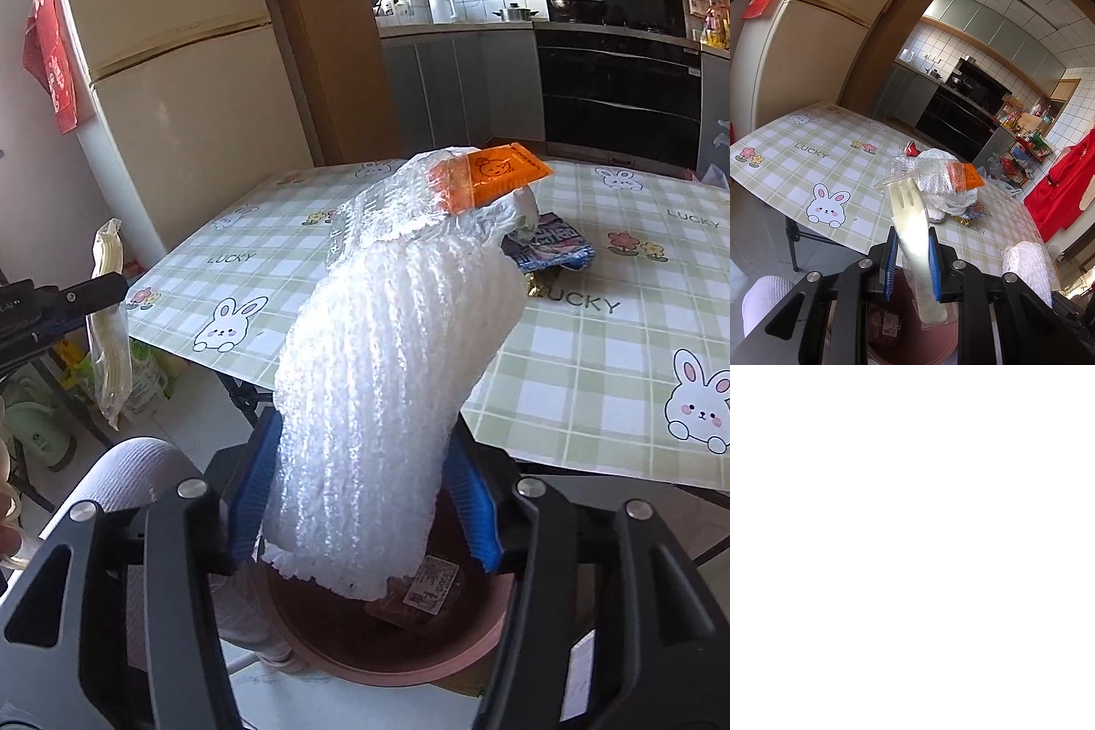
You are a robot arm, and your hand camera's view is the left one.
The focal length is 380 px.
| breadth of the bubble wrap roll at pixel (391, 371) | 2 inches |
| the bubble wrap roll at pixel (391, 371) camera range | 4 inches |
